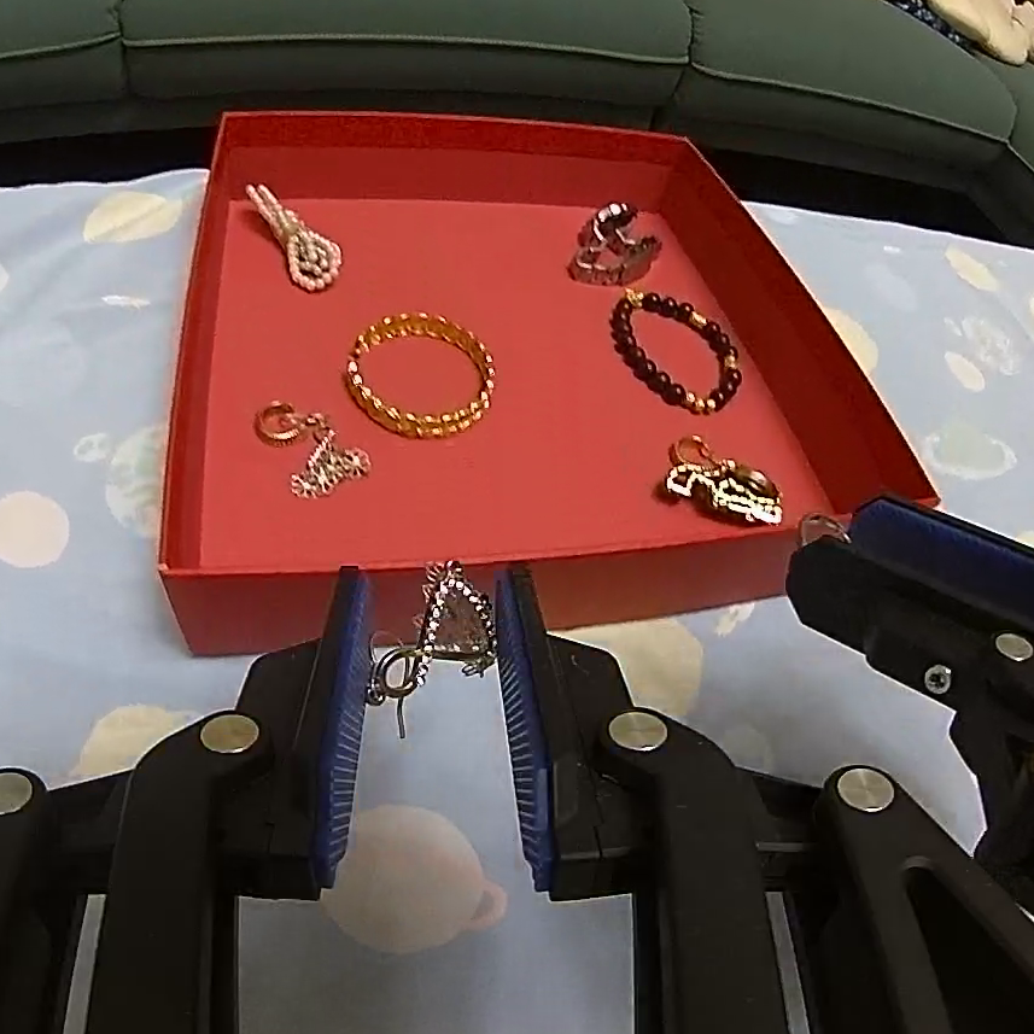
Moving the silver drop earring over to the silver watch requires a horizontal shift in the frame to the right.
The vertical direction in the picture that takes the silver drop earring to the silver watch is up.
Compared with the silver drop earring, the silver watch is, in distance from the camera, farther.
